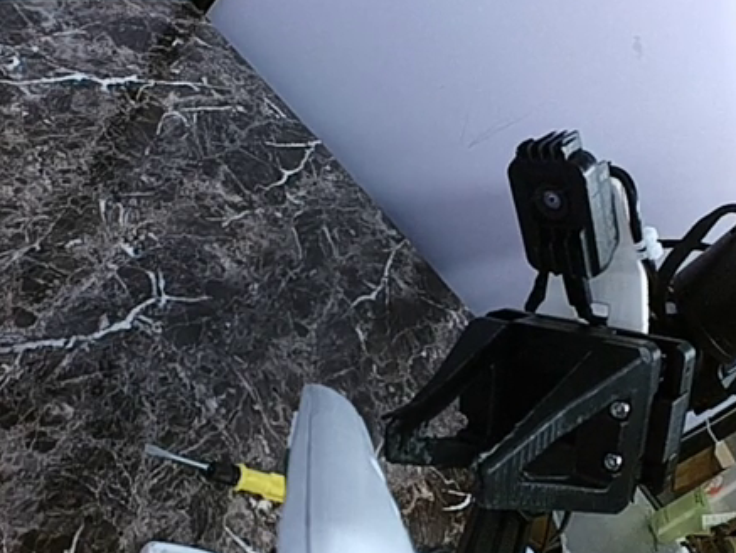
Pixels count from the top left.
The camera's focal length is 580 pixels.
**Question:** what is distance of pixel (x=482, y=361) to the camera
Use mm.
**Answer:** About 226 mm.

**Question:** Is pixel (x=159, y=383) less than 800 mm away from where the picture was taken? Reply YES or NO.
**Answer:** YES.

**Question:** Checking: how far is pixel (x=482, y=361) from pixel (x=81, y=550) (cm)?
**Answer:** About 24.1 cm.

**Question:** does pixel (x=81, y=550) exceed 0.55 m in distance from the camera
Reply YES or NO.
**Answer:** NO.

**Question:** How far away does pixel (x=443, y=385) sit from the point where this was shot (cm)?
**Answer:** About 21.1 cm.

